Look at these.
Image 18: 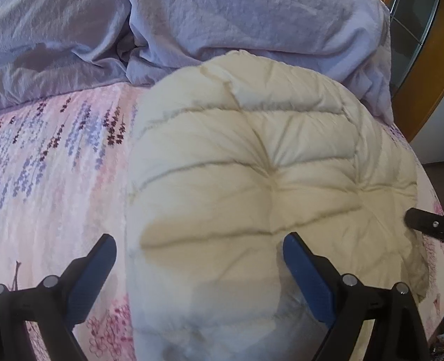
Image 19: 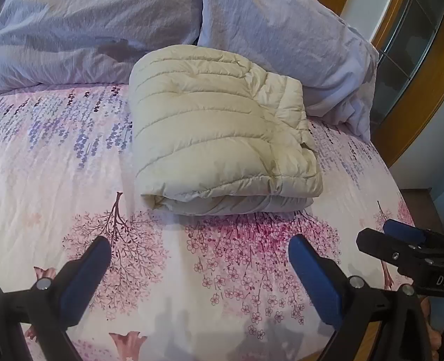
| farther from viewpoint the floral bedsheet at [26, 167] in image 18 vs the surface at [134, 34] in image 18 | the surface at [134, 34] in image 18 |
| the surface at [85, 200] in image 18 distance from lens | 18.7 centimeters |
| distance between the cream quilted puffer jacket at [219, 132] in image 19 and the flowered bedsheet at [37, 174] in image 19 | 26.9 centimeters |
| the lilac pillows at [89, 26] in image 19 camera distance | 28.0 centimeters |
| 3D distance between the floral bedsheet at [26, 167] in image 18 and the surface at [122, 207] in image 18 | 15.6 centimeters |
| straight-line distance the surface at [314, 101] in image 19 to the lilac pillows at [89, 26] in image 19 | 55.6 centimeters |
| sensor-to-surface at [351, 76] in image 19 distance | 43.4 centimeters |
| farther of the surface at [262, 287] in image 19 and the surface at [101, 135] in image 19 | the surface at [101, 135] in image 19 |
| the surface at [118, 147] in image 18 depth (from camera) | 23.3 centimeters |
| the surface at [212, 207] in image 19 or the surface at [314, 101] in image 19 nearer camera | the surface at [212, 207] in image 19 |
